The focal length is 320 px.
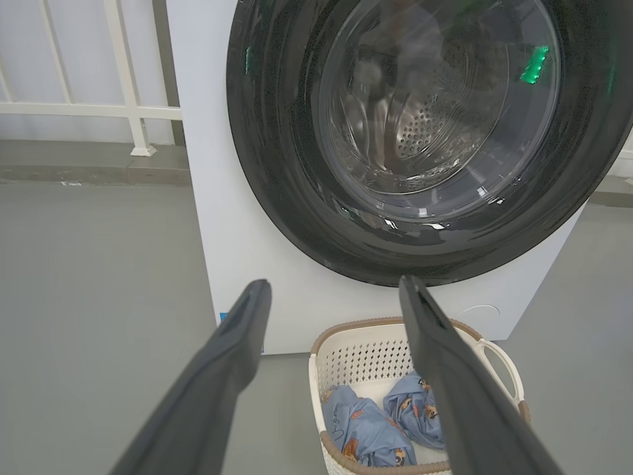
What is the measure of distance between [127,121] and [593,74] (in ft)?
4.436

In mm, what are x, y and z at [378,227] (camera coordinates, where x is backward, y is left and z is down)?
(-427, -84, -13)

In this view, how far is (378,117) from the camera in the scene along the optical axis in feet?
1.331

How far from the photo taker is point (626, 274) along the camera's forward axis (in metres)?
0.865

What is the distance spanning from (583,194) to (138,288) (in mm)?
829

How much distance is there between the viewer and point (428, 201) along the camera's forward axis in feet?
1.505

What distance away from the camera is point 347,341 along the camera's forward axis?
1.686 ft

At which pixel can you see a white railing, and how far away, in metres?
(55, 109), 1.126 metres

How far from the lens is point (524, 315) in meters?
0.715

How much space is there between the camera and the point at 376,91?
1.263 feet

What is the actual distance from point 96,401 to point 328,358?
366 millimetres

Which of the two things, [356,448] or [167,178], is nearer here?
[356,448]

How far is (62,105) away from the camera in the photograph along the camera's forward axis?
1.117 meters

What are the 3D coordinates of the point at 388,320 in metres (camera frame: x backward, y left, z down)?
(-0.518, -0.117, 0.135)

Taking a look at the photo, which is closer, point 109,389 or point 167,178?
point 109,389

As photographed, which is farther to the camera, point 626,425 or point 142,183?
point 142,183

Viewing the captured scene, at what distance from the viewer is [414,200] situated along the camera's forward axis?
1.509 ft

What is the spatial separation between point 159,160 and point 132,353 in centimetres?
75.6
